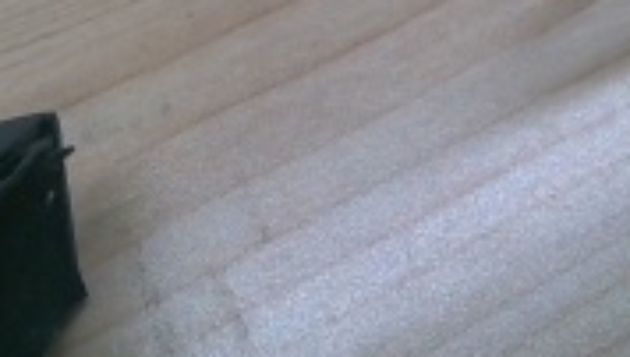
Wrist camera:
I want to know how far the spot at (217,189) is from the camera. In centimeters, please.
The camera is 10.5 centimeters from the spot at (217,189).
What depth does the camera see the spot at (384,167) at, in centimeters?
About 10.5 centimeters.
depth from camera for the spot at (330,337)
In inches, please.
3.9 inches or so.
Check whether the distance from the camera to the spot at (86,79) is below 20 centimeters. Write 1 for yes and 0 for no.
1
